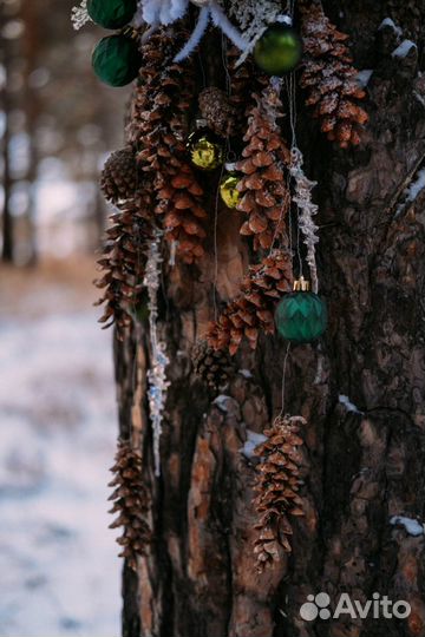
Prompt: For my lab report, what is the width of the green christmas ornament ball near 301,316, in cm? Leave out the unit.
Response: 5.3

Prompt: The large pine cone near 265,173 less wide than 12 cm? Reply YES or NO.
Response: YES

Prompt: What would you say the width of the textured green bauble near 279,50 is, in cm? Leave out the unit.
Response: 5.2

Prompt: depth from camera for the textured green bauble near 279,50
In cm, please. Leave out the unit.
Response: 98.5

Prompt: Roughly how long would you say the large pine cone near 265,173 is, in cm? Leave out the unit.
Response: 16.7

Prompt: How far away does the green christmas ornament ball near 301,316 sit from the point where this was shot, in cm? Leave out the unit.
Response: 101.1

